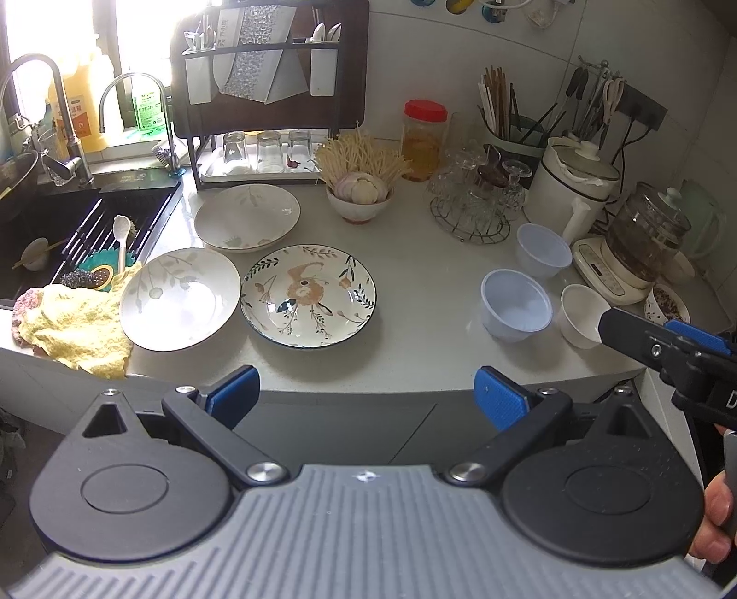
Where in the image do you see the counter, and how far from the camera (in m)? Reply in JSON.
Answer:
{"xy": [428, 332], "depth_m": 0.475}

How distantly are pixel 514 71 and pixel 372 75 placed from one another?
0.329 m

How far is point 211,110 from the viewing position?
0.579 m

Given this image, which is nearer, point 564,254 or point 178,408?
point 178,408

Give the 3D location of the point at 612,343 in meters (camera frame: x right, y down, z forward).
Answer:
(0.118, 0.026, 0.135)

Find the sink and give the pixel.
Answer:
[55,230]

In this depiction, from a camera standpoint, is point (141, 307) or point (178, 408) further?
point (141, 307)

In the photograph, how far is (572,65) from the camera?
59.7 cm

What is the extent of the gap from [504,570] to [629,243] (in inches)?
27.82

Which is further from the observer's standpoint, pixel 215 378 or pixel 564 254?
pixel 564 254

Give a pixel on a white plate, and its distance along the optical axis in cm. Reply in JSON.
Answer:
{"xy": [180, 300], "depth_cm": 45.4}

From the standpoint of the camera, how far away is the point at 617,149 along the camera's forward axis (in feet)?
2.499

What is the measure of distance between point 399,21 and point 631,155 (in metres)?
0.787

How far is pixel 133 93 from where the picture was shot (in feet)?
2.009

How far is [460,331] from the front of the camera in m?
0.482

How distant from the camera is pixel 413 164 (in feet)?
2.363

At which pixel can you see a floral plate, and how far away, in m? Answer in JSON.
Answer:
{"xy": [307, 295], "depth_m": 0.481}

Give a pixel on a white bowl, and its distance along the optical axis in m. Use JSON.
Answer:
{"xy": [582, 316], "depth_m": 0.524}

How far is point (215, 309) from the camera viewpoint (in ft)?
1.479

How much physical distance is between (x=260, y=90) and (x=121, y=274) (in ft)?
1.326

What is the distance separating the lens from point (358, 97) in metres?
0.628

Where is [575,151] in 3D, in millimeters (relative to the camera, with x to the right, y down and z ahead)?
(425, -282, 579)
